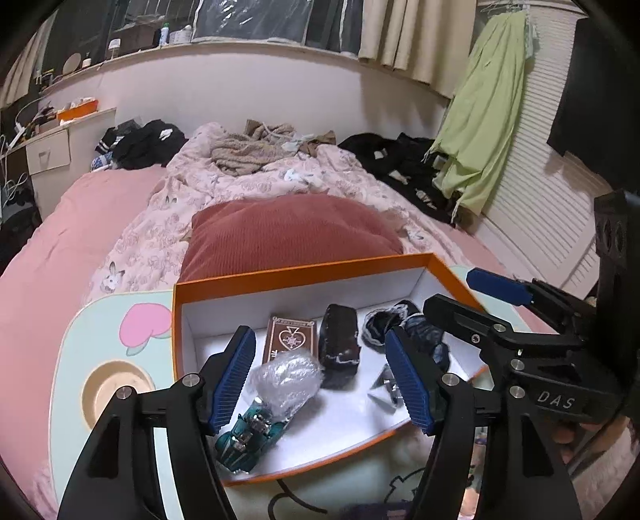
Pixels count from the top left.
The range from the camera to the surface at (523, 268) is 71.7 centimetres.
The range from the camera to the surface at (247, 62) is 81.4 centimetres.
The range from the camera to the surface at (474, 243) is 89.9 centimetres.
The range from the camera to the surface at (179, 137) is 86.0 centimetres.
